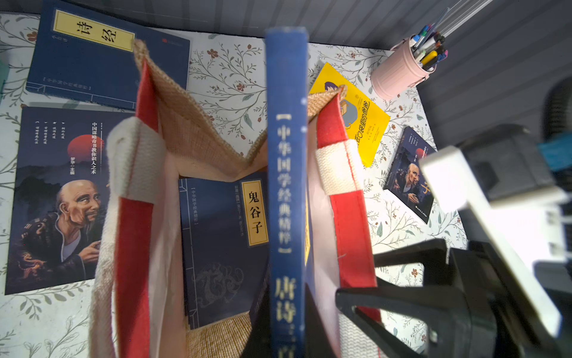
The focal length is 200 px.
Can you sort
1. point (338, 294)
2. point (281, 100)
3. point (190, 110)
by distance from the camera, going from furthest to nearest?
point (338, 294)
point (190, 110)
point (281, 100)

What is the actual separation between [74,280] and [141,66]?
0.911 ft

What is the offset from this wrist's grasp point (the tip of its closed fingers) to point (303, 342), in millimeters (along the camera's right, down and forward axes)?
(5, -6, -37)

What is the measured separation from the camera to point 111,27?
12.05 inches

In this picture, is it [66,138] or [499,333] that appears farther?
[66,138]

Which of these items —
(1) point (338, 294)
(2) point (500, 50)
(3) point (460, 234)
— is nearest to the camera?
(1) point (338, 294)

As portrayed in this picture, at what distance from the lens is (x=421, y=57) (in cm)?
44.2

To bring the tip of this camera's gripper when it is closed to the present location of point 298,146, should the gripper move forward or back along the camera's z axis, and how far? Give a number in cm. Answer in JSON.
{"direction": "back", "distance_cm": 4.6}

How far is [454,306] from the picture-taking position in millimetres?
99

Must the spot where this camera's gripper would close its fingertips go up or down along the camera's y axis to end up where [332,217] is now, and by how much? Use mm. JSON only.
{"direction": "up", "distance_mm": 21}

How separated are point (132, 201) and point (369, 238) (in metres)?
0.15

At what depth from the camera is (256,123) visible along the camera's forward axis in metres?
0.39

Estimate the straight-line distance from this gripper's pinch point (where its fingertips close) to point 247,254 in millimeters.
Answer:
231

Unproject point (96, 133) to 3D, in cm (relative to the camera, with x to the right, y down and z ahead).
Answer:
(-26.0, -5.9, 27.4)

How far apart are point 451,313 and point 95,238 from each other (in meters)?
0.36

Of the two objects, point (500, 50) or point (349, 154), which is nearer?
point (349, 154)

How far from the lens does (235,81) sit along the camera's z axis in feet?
1.28

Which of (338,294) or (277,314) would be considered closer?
(277,314)

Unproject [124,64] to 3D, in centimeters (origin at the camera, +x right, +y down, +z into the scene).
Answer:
(-24.6, -16.4, 30.7)

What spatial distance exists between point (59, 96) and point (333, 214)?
1.271ft

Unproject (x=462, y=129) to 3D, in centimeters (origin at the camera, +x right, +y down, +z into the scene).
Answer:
(50.0, -12.9, 56.6)

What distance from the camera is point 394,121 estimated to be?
0.56m

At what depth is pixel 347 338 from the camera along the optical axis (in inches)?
5.68

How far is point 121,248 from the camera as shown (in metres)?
0.09

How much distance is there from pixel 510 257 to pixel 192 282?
308 millimetres

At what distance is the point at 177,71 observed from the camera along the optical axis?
0.34m

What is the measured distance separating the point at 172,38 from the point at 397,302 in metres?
0.45
